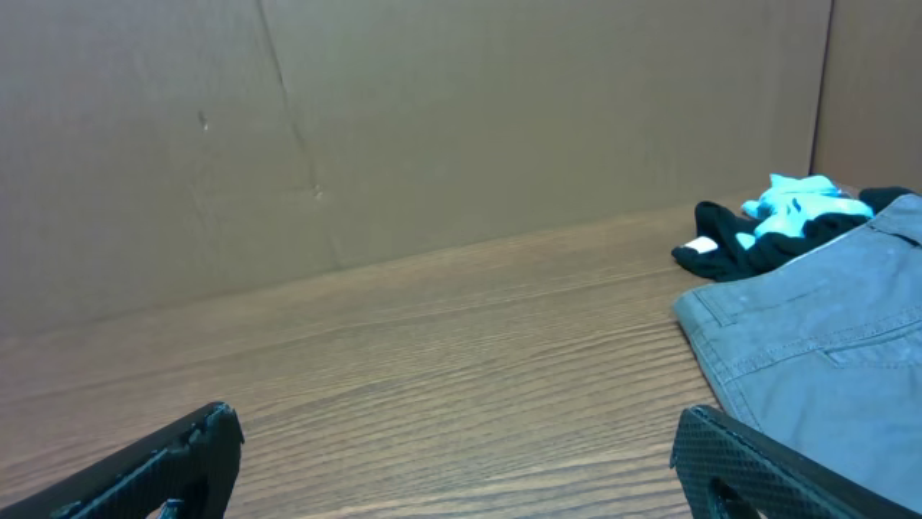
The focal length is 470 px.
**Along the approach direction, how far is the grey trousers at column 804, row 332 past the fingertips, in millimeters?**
around 203 millimeters

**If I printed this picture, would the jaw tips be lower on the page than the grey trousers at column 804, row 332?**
yes

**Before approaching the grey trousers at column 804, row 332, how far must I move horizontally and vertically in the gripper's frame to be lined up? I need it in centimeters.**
right: 24.2 centimeters; down: 11.1 centimeters

